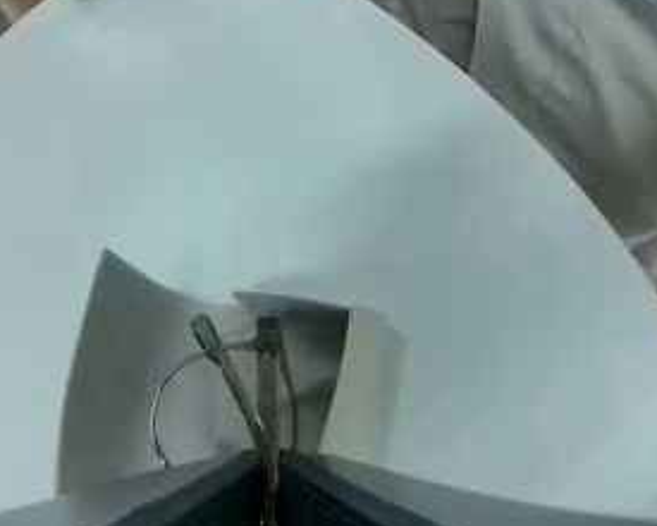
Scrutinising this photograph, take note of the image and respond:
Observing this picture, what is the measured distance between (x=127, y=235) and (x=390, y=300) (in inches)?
5.76

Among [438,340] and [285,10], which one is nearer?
[438,340]

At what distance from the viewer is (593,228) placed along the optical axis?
0.152m

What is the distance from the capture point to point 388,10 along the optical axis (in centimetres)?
29.1

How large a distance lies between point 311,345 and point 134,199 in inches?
5.41

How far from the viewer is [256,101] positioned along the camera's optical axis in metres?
0.205

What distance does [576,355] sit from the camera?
13.5 cm

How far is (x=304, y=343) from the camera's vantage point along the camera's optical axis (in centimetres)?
14.8

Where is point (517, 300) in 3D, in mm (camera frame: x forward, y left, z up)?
(146, -79, -15)

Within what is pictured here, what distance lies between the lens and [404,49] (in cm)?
20.4

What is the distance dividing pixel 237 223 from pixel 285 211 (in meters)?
0.025

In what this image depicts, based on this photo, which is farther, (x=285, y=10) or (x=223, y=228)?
(x=285, y=10)

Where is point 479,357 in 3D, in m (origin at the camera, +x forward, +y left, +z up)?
(0.141, -0.061, -0.037)

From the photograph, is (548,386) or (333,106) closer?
(548,386)

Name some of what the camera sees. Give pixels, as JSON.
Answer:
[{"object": "open case", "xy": [125, 362]}, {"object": "glasses", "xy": [263, 376]}]

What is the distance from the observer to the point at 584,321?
0.457 ft

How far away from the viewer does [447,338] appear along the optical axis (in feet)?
0.476

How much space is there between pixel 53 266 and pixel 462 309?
0.230m
